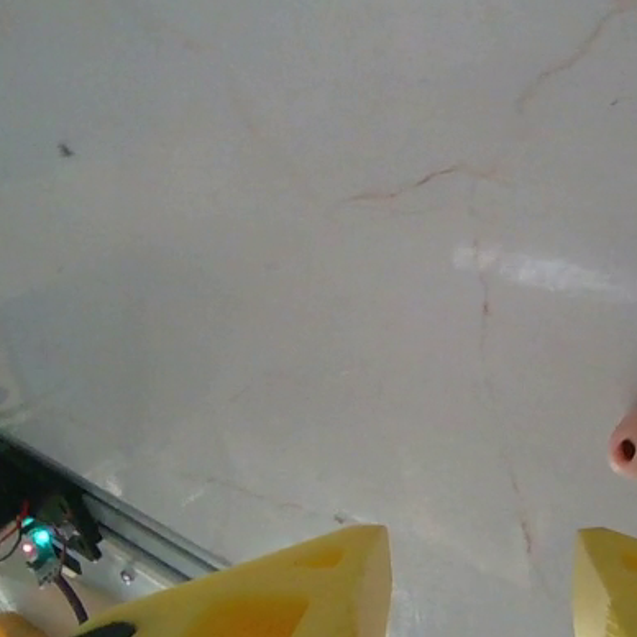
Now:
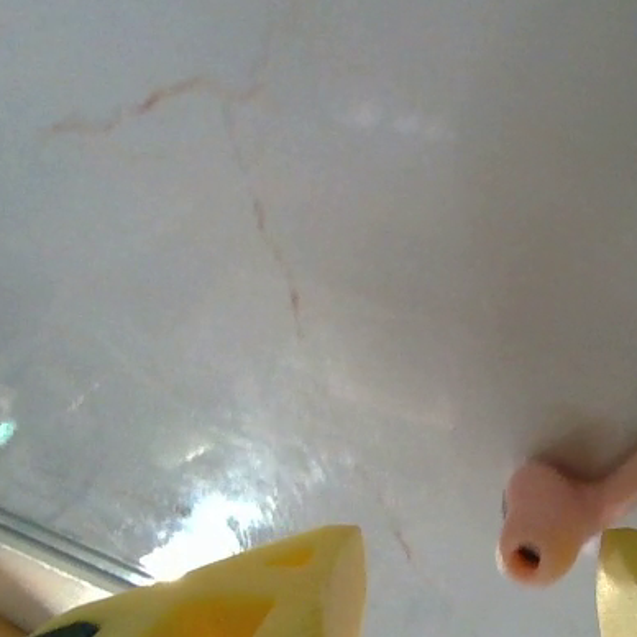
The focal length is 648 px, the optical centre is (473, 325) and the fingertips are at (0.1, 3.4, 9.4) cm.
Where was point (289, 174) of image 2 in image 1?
[503, 222]
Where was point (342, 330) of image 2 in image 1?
[511, 336]
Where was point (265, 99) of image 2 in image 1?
[498, 176]
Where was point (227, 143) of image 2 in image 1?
[468, 203]
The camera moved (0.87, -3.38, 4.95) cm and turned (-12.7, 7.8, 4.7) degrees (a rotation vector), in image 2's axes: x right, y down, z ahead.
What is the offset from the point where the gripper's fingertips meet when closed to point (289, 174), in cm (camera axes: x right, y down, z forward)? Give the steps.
In image 1: (503, 222)
Lens distortion: small
With the camera's turn undone = (503, 222) rotated by (12.7, -7.8, -4.7) degrees = (398, 67)
Parallax in x = 398 - 289 = 109 px
Pixels from centre = 398 - 473 = -75 px
Depth = (focal length × move right - pixels from centre × move ahead) / parallax = (648 × 0.87 - (-75) × 4.95) / 109 = (563.76 - (-371.25)) / 109 = 935.01 / 109 = 8.6 cm
Right of the camera = (x - centre x) × depth / focal length = (289 - 473) × 8.6 / 648 = -2.4 cm
Down from the camera = (y - centre y) × depth / focal length = (174 - 325) × 8.6 / 648 = -2.0 cm
From the fingertips = (right, down, depth) - fingertips = (-2.4, -2.0, 8.6) - (0.1, 3.4, 9.4) = (-2.5, -5.4, -0.8) cm
Between the fingers? no
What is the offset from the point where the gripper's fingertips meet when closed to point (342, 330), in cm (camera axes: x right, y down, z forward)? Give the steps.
In image 1: (511, 336)
Lens distortion: small
With the camera's turn undone = (511, 336) rotated by (12.7, -7.8, -4.7) degrees = (417, 191)
Parallax in y = 191 - 330 = -139 px
Pixels from centre = 191 - 325 = -134 px
Depth = (focal length × move down - pixels from centre × move ahead) / parallax = (648 × (-3.38) - (-134) × 4.95) / (-139) = (-2190.24 - (-663.3)) / (-139) = -1526.94 / (-139) = 11.0 cm
Right of the camera = (x - centre x) × depth / focal length = (342 - 473) × 11.0 / 648 = -2.2 cm
Down from the camera = (y - centre y) × depth / focal length = (330 - 325) × 11.0 / 648 = 0.1 cm
From the fingertips = (right, down, depth) - fingertips = (-2.2, 0.1, 11.0) - (0.1, 3.4, 9.4) = (-2.3, -3.3, 1.6) cm
Between the fingers? no
